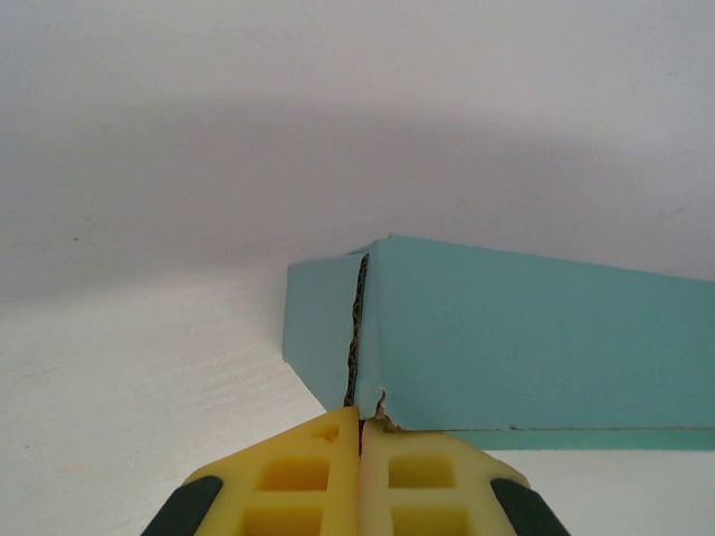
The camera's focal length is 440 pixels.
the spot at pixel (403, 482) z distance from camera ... 2.9 in.
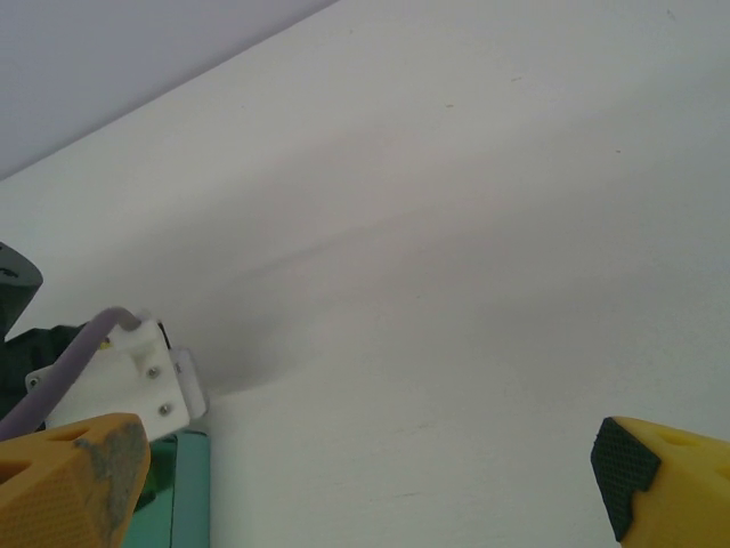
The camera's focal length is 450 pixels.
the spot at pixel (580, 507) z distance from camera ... 8.0 in.
